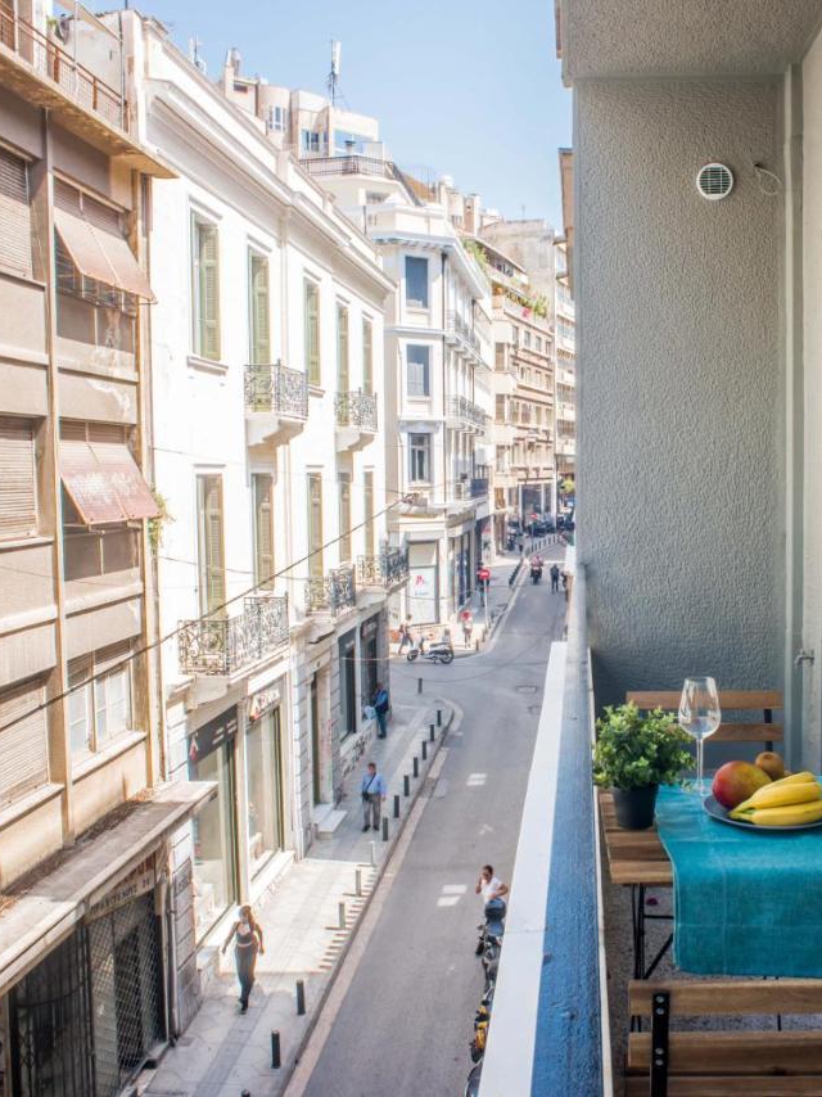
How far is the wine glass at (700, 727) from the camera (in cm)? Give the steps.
Edge pixels: (700, 676), (700, 794)
Actual size ≈ 35.9 cm
Apparent size = 794 - 676 = 118 px
Focal length ≈ 1130 px
Distance from the camera = focal length · actual size / apparent size = 1130 · 35.9 / 118 = 343.8 cm
